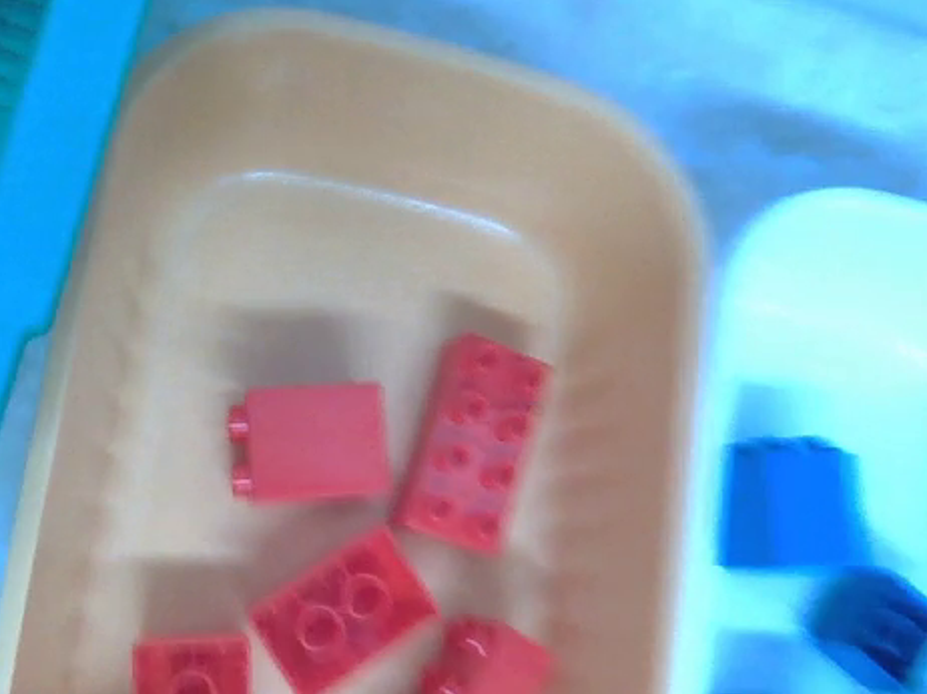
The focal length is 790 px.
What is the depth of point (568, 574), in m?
0.251
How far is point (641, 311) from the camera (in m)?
0.233
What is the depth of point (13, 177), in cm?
14.2
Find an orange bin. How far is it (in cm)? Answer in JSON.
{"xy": [334, 193], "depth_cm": 25.8}
